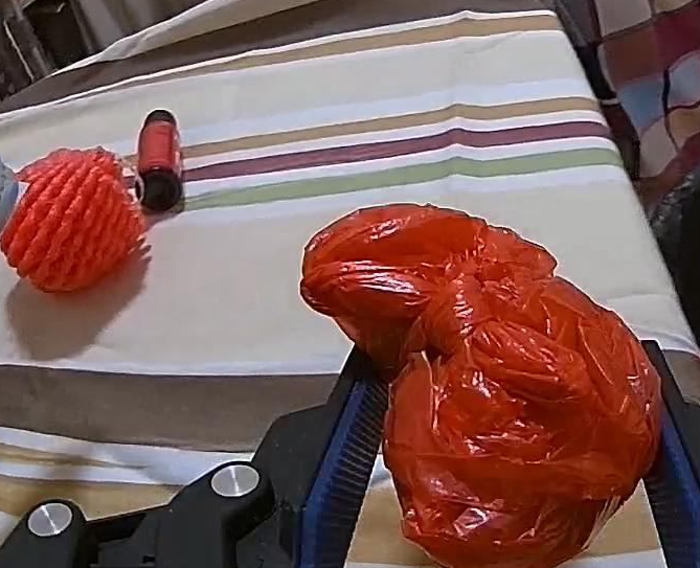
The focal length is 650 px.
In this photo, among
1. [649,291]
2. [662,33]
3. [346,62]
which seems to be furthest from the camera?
[662,33]

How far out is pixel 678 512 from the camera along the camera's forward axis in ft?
0.249

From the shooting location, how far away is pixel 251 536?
0.079m

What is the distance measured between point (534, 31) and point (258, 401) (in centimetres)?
24.8

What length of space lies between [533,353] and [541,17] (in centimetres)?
31.1

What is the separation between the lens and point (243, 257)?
0.261 m

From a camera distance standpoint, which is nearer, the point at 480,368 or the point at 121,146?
the point at 480,368

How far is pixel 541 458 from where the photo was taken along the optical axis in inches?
3.21

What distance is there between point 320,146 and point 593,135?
0.125m

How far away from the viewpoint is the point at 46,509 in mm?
79

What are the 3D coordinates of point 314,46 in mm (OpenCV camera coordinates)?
(-26, -142, 375)

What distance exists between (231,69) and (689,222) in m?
0.287

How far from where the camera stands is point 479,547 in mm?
79

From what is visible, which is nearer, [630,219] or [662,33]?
[630,219]

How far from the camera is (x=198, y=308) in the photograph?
249 millimetres

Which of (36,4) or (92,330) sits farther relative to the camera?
(36,4)

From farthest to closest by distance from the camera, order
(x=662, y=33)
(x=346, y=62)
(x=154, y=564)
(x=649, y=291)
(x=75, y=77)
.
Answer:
1. (x=662, y=33)
2. (x=75, y=77)
3. (x=346, y=62)
4. (x=649, y=291)
5. (x=154, y=564)

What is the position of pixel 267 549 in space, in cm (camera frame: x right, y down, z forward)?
(-1.2, 3.3, 7.7)

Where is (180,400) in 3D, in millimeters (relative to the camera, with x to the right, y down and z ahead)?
(-61, 41, 220)

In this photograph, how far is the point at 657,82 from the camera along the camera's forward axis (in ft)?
1.878

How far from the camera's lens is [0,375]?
257 millimetres
